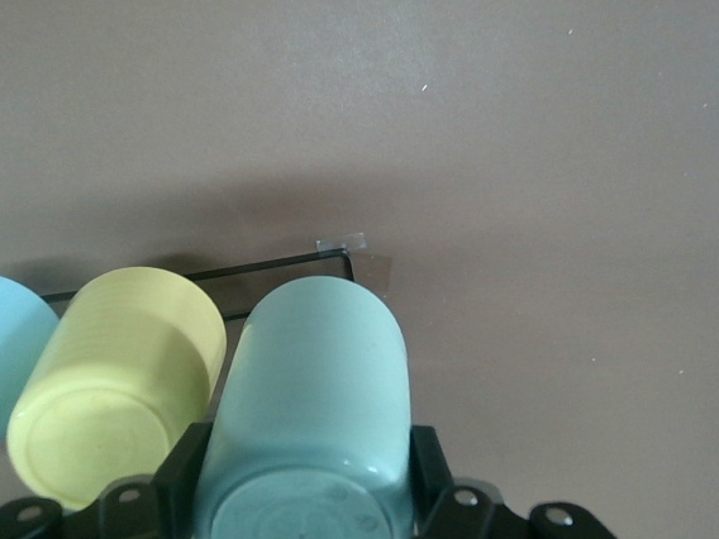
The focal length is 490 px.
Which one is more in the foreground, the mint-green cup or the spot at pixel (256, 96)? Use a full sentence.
The mint-green cup and the spot at pixel (256, 96) differ in depth, and the closer of them is the mint-green cup.
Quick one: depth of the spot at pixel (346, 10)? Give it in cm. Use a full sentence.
In this image, the depth of the spot at pixel (346, 10) is roughly 26.9 centimetres.
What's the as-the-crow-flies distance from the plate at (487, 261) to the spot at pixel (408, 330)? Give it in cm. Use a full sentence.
I don't see the plate anywhere in the frame.
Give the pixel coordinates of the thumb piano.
The camera can't see the thumb piano from here.
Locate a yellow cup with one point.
(118, 395)
